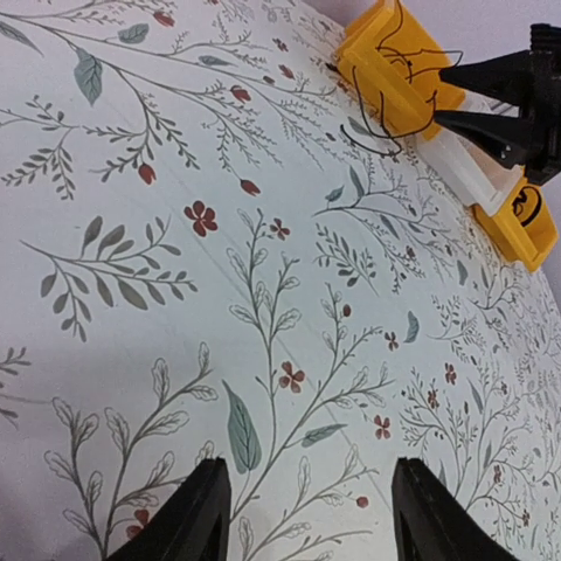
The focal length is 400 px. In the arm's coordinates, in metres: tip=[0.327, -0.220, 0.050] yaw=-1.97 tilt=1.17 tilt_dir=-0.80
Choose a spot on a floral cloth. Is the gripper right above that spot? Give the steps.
Floral cloth: at (175, 269)
Spot straight below the gripper: (216, 479)
Gap right in the image: about -0.027 m
Gap up in the image: about 0.075 m
Image right, in the arm's axes = (cos(yaw), sin(yaw)) = (cos(-1.97), sin(-1.97)) = (-0.389, -0.921)
Image up, in the arm's axes = (-sin(yaw), cos(yaw)) = (0.921, -0.389)
Move = gap right * image right + gap up * image up = -0.027 * (-0.389, -0.921) + 0.075 * (0.921, -0.389) = (0.080, -0.004) m
New position = tip + move = (0.327, -0.220) + (0.080, -0.004) = (0.407, -0.224) m
Distance to move = sqrt(0.080^2 + (-0.004)^2) = 0.080 m
Lined up (within 0.02 m)? 0.080 >= 0.02, so no
